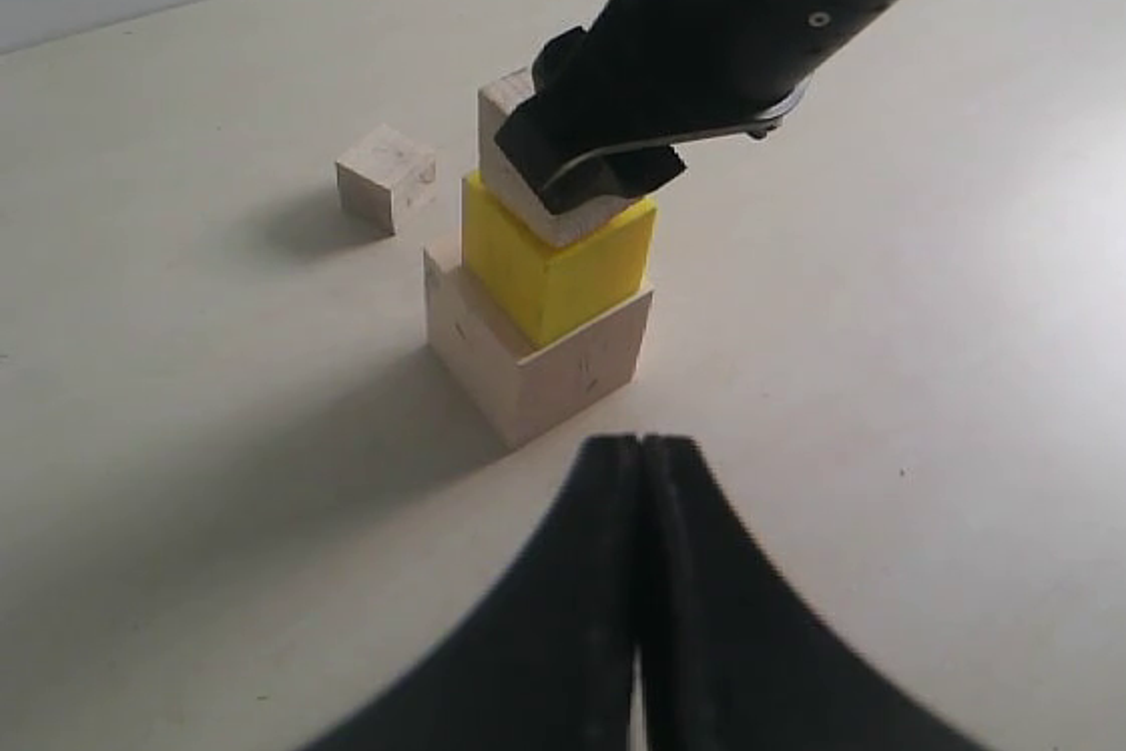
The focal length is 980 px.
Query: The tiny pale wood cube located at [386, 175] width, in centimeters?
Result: approximately 5.2 centimeters
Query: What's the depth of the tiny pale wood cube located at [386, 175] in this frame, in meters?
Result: approximately 0.549 meters
